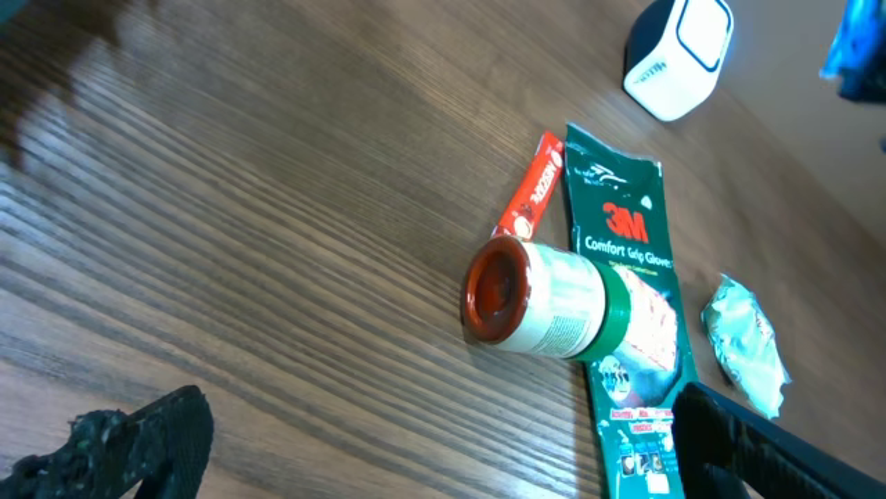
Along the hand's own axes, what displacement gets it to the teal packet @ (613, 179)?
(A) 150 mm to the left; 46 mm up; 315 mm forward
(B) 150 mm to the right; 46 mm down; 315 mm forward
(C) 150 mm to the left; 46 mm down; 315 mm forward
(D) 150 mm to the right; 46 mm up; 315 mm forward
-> B
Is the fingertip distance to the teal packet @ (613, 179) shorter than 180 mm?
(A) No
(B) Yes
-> A
